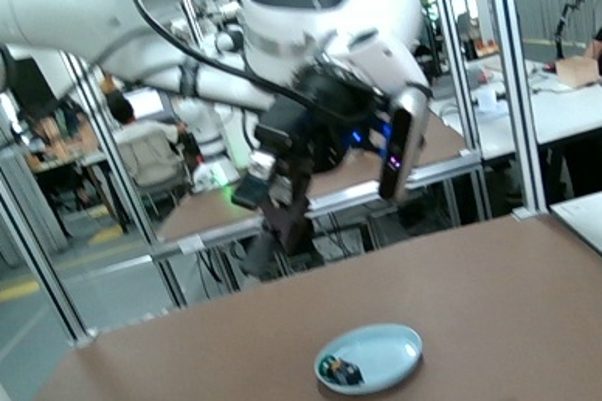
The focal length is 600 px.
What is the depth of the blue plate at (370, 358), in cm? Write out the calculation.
Physical size: about 18.4 cm
Edge pixels: (314, 373), (423, 346)
Size in pixels = sqrt((423 - 314)^2 + (373 - 346)^2) = 112 px
Distance = focal length * physical size / size in pixels = 600 * 18.4 / 112 = 98.6 cm
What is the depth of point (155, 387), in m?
1.143
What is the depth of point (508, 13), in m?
1.232
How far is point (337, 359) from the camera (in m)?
1.009
